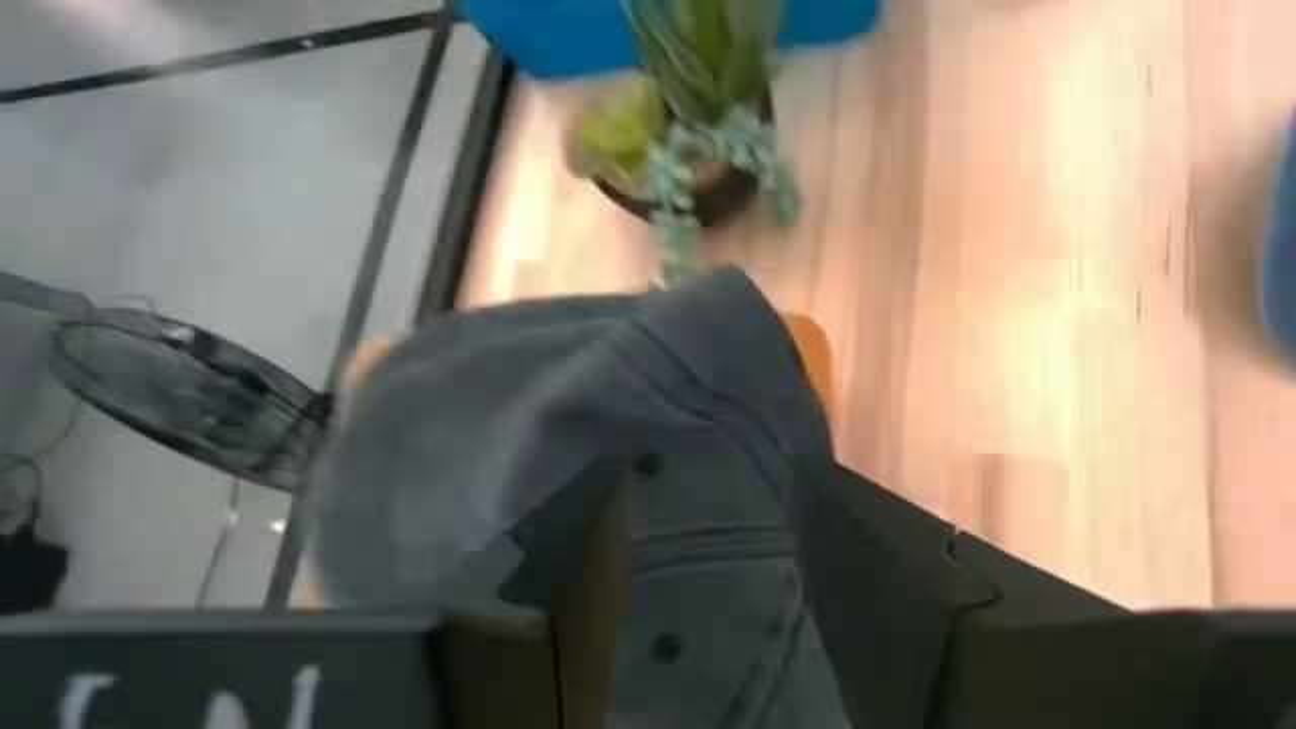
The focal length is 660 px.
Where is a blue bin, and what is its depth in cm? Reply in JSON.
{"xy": [563, 39], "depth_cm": 40.1}
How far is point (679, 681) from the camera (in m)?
0.22
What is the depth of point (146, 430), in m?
1.22
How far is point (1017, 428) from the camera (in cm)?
29.0
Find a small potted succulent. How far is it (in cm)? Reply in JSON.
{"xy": [673, 142], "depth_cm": 30.8}
